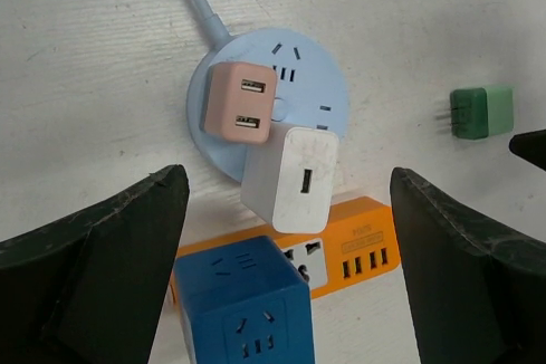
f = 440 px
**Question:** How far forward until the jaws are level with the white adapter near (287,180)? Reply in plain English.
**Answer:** The remaining forward travel before the fingers are even with the white adapter near (287,180) is 0.037 metres.

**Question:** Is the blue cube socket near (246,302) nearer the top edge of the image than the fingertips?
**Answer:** No.

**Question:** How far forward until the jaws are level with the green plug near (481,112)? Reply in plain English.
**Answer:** The remaining forward travel before the fingers are even with the green plug near (481,112) is 0.148 metres.

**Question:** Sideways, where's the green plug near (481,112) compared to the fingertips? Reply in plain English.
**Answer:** The horizontal offset in the image from the tool tip to the green plug near (481,112) is 0.145 metres right.

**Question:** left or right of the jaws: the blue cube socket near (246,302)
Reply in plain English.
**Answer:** Relative to the gripper, the blue cube socket near (246,302) is on the left.

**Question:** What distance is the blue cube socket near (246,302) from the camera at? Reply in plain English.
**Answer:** Looking through the camera, the blue cube socket near (246,302) is about 0.205 metres away.

